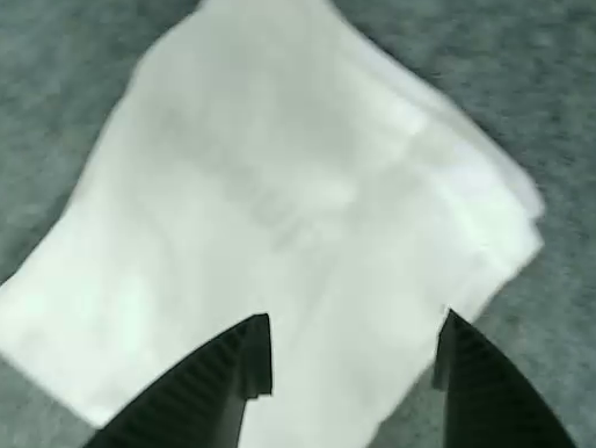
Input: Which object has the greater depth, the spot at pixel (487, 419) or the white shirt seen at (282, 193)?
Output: the white shirt seen at (282, 193)
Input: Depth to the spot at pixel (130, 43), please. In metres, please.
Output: approx. 0.206 m
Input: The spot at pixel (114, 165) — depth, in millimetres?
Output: approx. 212 mm
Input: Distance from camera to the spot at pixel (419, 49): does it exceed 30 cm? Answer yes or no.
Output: no
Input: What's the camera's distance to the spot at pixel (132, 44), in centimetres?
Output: approx. 20.6 cm
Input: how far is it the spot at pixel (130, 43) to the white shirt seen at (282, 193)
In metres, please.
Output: approx. 0.082 m
